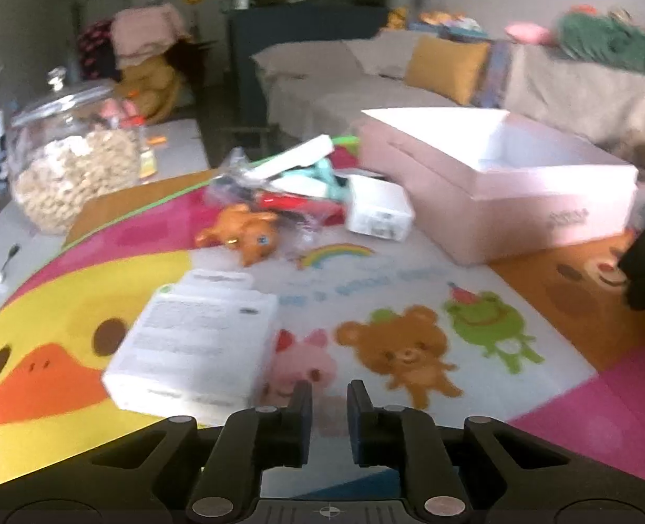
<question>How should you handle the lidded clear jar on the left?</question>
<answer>Gently, keeping it upright.</answer>
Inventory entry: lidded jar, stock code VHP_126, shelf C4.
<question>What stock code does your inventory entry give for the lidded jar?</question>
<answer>VHP_126</answer>
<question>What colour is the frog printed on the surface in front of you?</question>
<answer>The printed frog is green.</answer>
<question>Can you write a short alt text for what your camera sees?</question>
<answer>A black robot gripper faces a colourful cartoon-animal mat holding boxes and small toys, with a lidded glass jar and a sofa behind.</answer>
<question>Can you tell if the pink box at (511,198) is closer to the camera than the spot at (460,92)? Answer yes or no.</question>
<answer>yes</answer>
